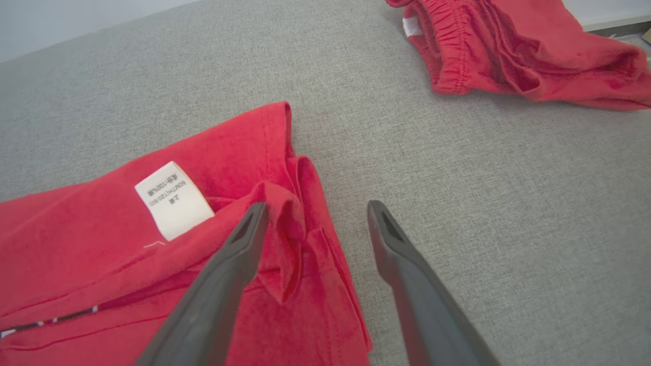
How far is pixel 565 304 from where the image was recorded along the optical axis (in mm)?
131

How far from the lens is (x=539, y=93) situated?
0.151m

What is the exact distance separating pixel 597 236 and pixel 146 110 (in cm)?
32.6

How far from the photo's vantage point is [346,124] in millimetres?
177

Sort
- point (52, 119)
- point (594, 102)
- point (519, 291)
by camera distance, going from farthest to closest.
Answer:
point (52, 119) > point (594, 102) > point (519, 291)

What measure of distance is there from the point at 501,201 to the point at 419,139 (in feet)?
0.209

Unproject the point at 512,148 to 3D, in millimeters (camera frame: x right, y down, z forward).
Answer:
(123, -36, 164)

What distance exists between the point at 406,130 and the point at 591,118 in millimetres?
137

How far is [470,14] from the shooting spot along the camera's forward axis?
0.517ft

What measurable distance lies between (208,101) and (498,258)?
0.227 m

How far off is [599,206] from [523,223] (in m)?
0.054

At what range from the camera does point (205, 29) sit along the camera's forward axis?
0.247 m

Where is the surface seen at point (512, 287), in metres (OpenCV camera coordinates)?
(0.102, 0.047, 0.135)

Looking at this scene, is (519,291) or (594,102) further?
(594,102)

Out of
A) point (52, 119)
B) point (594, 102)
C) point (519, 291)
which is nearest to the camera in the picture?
point (519, 291)

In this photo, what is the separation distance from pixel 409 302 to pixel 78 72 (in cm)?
35.5

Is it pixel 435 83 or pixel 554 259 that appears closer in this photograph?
pixel 554 259

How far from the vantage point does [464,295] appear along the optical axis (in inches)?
5.29

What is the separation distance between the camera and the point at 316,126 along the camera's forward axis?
0.583 ft

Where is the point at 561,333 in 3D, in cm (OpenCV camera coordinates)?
(12.4, 7.0, 12.6)

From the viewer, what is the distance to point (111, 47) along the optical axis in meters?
0.255

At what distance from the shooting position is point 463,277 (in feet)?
0.451
